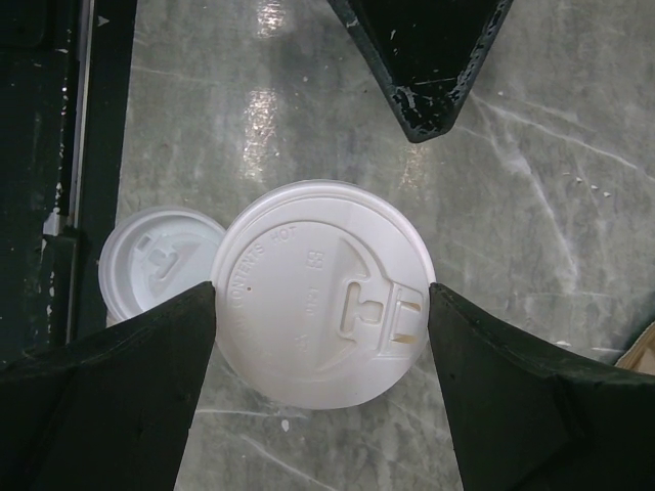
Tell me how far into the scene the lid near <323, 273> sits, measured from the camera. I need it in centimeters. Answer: 14.4 centimeters
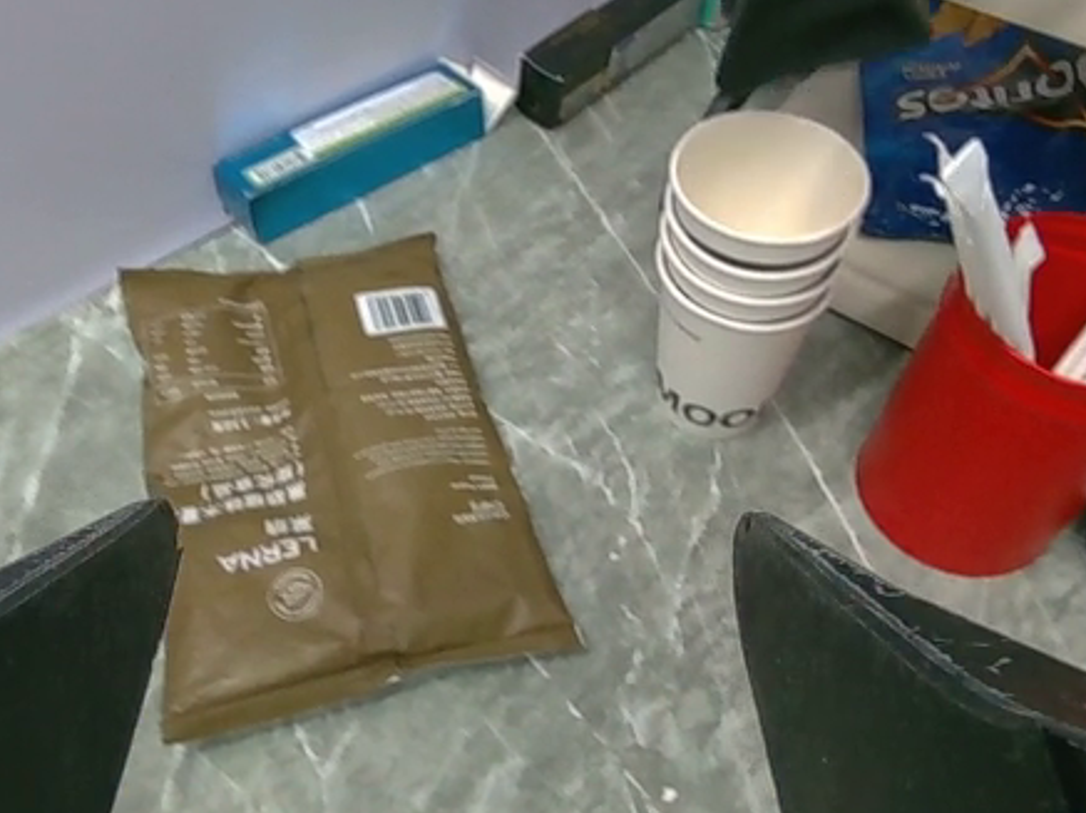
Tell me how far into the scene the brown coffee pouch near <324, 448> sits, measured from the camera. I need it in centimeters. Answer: 51.4 centimeters
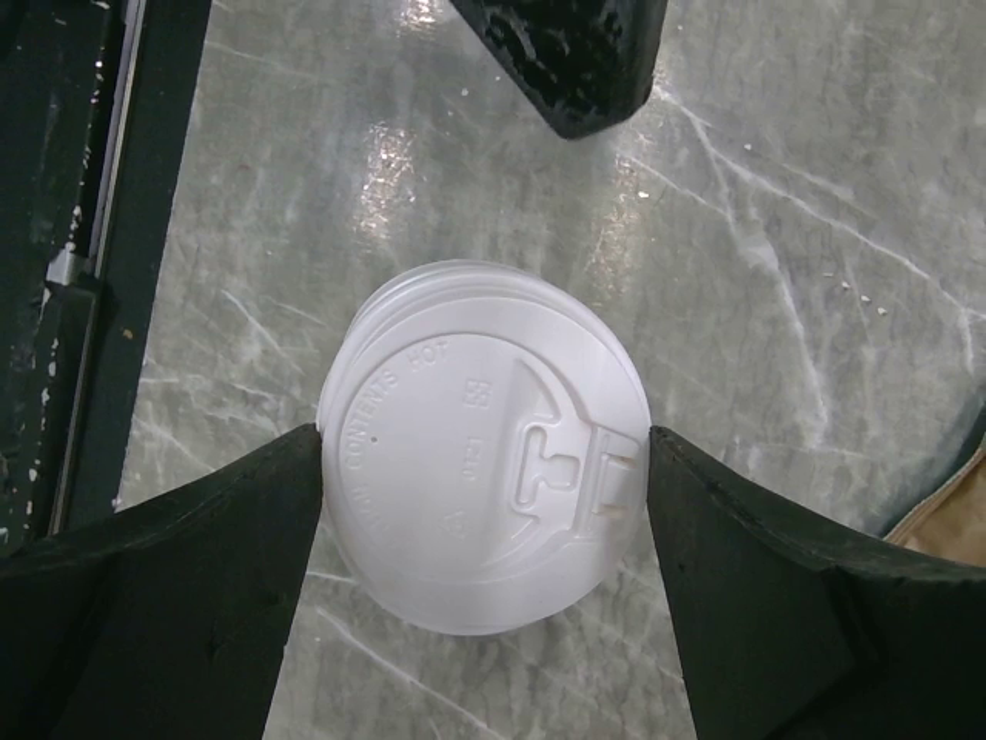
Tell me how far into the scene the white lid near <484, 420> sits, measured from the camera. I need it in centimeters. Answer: 14.1 centimeters
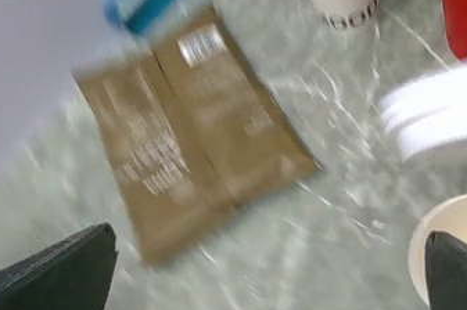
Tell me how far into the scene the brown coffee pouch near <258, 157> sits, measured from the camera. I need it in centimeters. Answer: 53.1 centimeters
